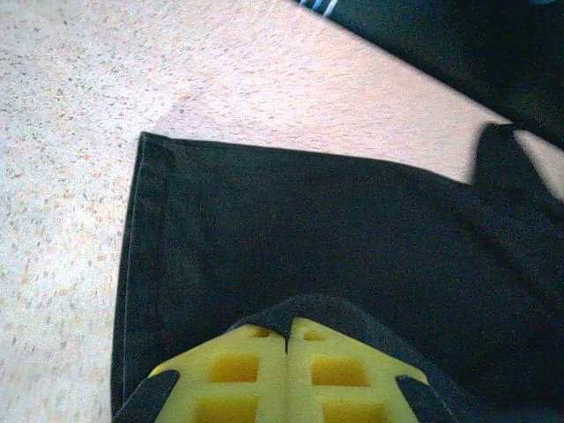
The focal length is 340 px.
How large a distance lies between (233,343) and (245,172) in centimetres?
26.9

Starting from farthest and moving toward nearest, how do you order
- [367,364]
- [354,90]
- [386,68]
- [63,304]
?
[386,68] → [354,90] → [63,304] → [367,364]

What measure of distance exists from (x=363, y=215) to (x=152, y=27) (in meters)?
0.298

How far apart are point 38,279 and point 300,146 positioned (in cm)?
26.2

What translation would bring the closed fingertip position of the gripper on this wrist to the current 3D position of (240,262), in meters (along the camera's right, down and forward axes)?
(-0.037, 0.009, 0.200)

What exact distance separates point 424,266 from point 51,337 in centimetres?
33.9

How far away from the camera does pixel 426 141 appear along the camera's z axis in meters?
0.455

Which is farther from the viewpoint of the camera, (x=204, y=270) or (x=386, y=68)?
(x=386, y=68)

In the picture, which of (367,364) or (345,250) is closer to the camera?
(367,364)

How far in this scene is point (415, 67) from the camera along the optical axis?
51.5 cm

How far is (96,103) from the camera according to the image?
11.97 inches

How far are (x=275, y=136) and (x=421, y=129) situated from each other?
220 millimetres

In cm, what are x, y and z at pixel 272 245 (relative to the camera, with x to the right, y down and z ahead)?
(-0.8, 3.1, 31.1)

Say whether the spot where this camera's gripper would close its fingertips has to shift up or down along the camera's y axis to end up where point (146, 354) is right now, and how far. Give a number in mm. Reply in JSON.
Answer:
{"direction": "down", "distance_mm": 67}

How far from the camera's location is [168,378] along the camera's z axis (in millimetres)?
62

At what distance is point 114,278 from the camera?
257 mm

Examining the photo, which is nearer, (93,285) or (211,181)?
(93,285)

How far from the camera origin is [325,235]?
33.7 centimetres

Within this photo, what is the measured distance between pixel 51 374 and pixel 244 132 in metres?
0.254

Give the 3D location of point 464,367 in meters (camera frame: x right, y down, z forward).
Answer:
(0.177, 0.151, 0.328)

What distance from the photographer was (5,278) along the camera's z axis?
0.232 metres

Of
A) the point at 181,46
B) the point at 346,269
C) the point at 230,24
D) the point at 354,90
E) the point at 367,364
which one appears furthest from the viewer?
the point at 354,90

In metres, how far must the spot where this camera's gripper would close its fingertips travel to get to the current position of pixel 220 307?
0.190

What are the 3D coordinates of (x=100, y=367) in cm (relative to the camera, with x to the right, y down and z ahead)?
(-12.5, 10.8, 23.3)

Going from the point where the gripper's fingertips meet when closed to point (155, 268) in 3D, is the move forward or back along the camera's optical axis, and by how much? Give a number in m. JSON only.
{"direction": "forward", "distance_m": 0.173}

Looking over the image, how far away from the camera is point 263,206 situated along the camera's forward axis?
0.322 meters

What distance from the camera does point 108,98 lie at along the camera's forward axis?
1.018 ft
